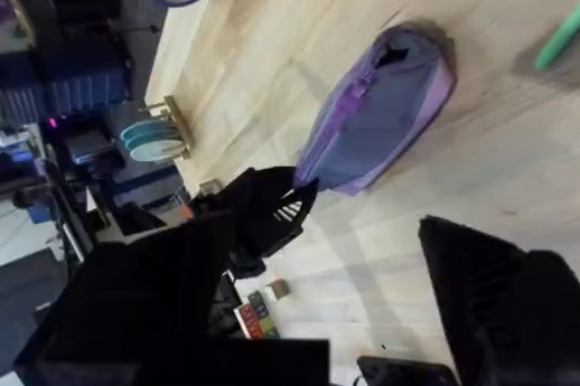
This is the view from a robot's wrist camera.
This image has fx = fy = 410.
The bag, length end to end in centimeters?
16.7
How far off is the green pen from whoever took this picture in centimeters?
28.0
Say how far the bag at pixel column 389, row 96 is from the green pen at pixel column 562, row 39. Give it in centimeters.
12.6
